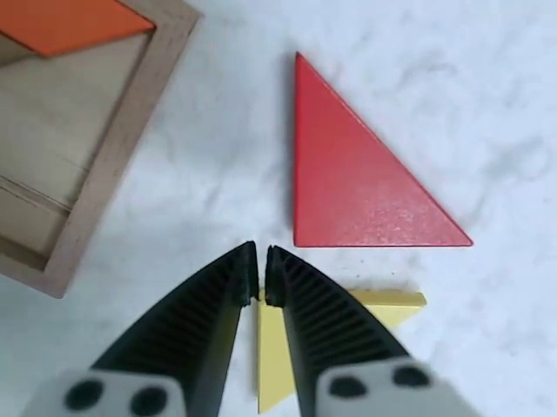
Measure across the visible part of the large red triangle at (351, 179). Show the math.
Actual size ≈ 4.4 cm
Opposite edges: (293, 233), (387, 147)
Apparent size = sqrt((387 - 293)^2 + (233 - 147)^2) = 127 px
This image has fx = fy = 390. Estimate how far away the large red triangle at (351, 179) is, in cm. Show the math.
Depth = focal length * actual size / apparent size = 390 * 4.4 / 127 = 13.5 cm
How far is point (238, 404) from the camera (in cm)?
19.0
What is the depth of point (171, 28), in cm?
11.8
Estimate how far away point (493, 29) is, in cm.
12.5
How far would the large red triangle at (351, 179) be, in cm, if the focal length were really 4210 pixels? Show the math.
Depth = focal length * actual size / apparent size = 4210 * 4.4 / 127 = 145.9 cm
